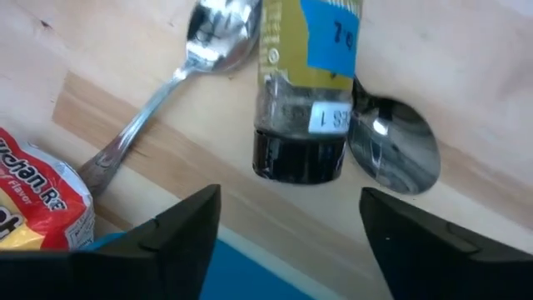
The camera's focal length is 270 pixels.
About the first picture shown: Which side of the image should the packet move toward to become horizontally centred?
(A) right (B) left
(A)
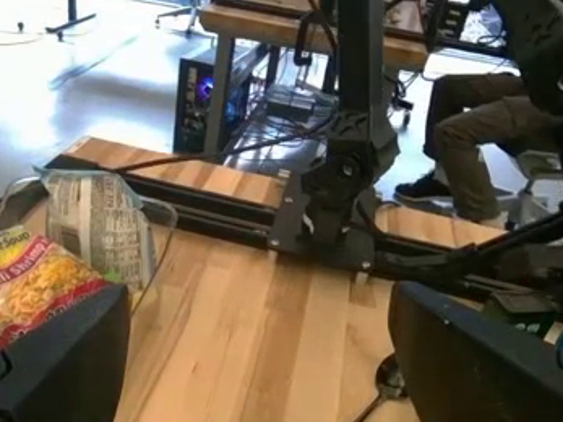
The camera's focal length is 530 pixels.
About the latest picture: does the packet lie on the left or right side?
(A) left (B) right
(A)
